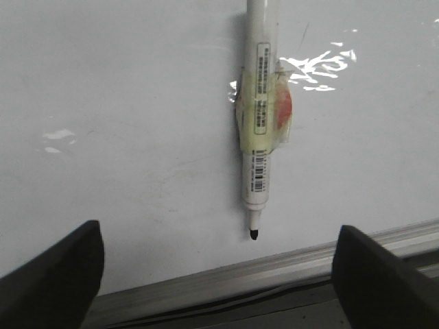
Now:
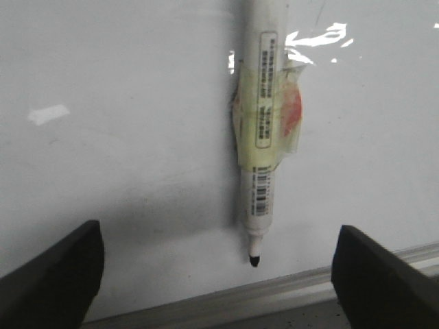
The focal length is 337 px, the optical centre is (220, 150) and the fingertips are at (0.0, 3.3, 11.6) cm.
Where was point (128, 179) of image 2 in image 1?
[149, 165]
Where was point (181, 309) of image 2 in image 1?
[190, 282]
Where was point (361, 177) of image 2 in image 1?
[344, 165]
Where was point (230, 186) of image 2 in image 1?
[234, 172]
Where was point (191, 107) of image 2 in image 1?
[202, 107]
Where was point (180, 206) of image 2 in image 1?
[192, 189]
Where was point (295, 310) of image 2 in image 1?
[289, 284]
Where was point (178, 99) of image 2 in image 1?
[192, 100]
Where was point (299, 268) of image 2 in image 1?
[293, 246]
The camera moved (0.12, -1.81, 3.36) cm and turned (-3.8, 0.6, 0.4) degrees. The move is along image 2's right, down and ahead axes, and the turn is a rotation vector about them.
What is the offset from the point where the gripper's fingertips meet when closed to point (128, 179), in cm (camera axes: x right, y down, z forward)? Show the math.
In image 1: (149, 165)
Lens distortion: small
Corrected for the turn = (149, 165) rotated by (3.8, -0.6, -0.4) degrees = (145, 143)
Parallax in y = 143 - 179 = -36 px
Pixels from centre = 143 - 150 = -7 px
Depth = (focal length * move down - pixels from centre * move ahead) / parallax = (337 * (-1.81) - (-7) * 3.36) / (-36) = (-609.97 - (-23.52)) / (-36) = -586.45 / (-36) = 16.3 cm
Right of the camera = (x - centre x) * depth / focal length = (128 - 220) * 16.3 / 337 = -4.4 cm
Down from the camera = (y - centre y) * depth / focal length = (179 - 150) * 16.3 / 337 = 1.4 cm
Offset = (right, down, depth) - fingertips = (-4.4, 1.4, 16.3) - (0.0, 3.3, 11.6) = (-4.4, -1.9, 4.7) cm
Would closing now pinch that exact spot? no
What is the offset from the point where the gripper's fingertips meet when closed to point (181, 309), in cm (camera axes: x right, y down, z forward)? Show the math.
In image 1: (190, 282)
Lens distortion: small
Corrected for the turn = (190, 282) rotated by (3.8, -0.6, -0.4) degrees = (188, 257)
Parallax in y = 257 - 309 = -52 px
Pixels from centre = 257 - 150 = 107 px
Depth = (focal length * move down - pixels from centre * move ahead) / parallax = (337 * (-1.81) - 107 * 3.36) / (-52) = (-609.97 - 359.52) / (-52) = -969.49 / (-52) = 18.6 cm
Right of the camera = (x - centre x) * depth / focal length = (181 - 220) * 18.6 / 337 = -2.2 cm
Down from the camera = (y - centre y) * depth / focal length = (309 - 150) * 18.6 / 337 = 8.8 cm
Offset = (right, down, depth) - fingertips = (-2.2, 8.8, 18.6) - (0.0, 3.3, 11.6) = (-2.2, 5.5, 7.0) cm
Would closing now pinch that exact spot? no
